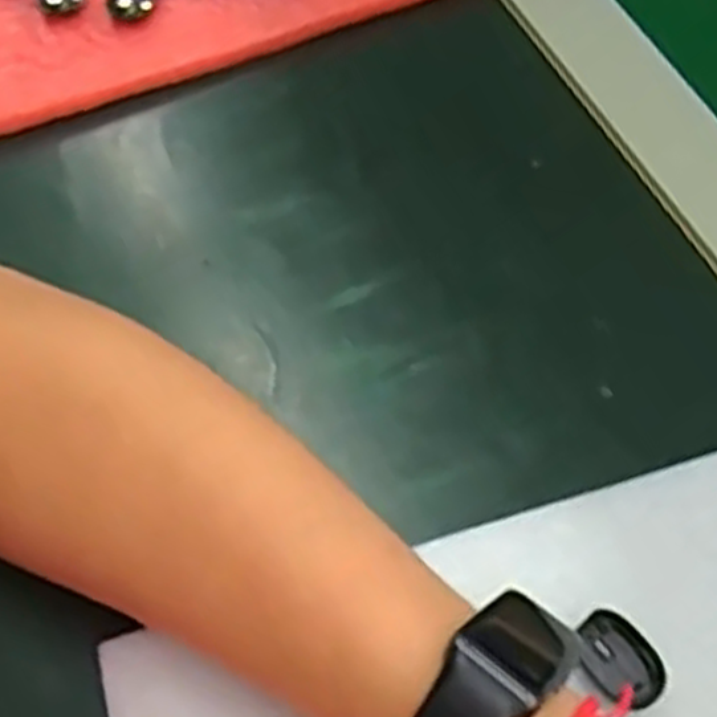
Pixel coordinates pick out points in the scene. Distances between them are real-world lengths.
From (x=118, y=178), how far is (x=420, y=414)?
15.2 cm

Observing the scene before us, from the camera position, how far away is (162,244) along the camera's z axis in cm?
38.8

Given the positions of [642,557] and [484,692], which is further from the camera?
[642,557]

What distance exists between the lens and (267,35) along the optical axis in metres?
0.42

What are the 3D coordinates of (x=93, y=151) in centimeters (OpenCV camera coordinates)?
(-10.3, -8.0, 40.7)

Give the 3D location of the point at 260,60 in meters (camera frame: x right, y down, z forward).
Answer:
(-0.040, -0.121, 0.423)

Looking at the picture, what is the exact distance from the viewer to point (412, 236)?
383 mm

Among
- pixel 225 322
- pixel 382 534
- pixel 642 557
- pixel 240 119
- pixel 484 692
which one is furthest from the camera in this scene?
pixel 240 119

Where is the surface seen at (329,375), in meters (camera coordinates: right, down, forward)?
(-0.010, 0.006, 0.358)

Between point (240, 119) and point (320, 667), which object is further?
point (240, 119)

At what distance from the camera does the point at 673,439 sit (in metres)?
0.33

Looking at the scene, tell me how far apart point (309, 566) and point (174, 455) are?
1.79 inches

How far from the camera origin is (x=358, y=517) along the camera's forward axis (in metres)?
0.28

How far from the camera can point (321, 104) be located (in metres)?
0.41

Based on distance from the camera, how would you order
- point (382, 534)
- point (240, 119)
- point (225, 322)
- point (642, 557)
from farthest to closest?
point (240, 119) → point (225, 322) → point (642, 557) → point (382, 534)

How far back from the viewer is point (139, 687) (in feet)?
0.98

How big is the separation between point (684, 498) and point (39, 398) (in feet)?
0.63

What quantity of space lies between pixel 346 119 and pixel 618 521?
18.8 centimetres

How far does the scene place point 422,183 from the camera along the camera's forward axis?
396 mm

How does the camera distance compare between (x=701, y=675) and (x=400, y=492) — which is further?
(x=400, y=492)

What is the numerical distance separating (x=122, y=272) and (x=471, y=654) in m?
0.21

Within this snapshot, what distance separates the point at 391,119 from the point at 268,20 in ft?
0.23

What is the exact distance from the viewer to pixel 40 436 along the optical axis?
26.9 centimetres
